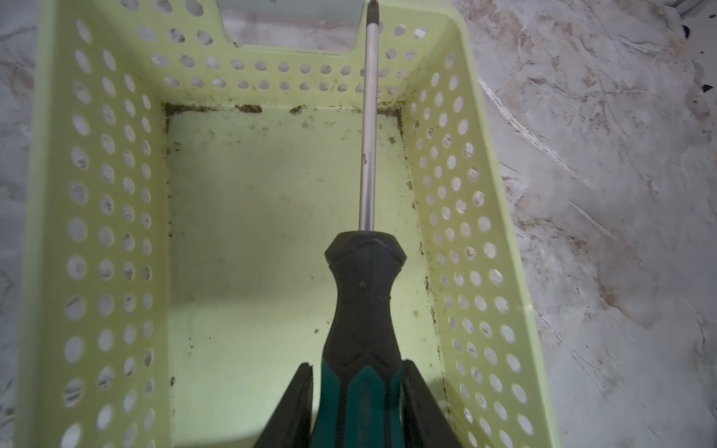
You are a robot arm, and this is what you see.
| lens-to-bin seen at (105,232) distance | 11.9 centimetres |
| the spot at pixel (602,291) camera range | 25.2 centimetres |
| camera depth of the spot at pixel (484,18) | 27.7 centimetres |
